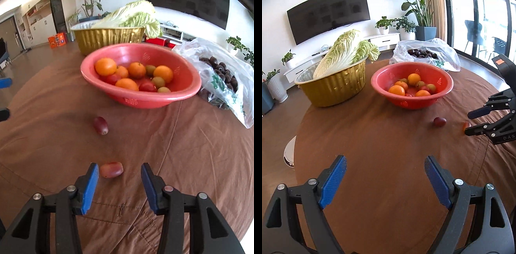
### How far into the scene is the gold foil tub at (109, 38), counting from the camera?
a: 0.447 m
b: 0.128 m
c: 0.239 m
c

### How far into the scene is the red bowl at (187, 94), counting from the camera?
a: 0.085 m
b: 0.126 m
b

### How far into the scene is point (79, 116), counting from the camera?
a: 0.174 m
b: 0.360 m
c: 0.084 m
a

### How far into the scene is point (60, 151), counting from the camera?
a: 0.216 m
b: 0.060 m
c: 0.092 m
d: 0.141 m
d

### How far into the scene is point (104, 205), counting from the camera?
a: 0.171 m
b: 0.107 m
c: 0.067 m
b

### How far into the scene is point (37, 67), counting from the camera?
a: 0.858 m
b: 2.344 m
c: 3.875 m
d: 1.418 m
d

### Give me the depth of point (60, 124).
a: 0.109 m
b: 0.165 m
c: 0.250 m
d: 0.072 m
b

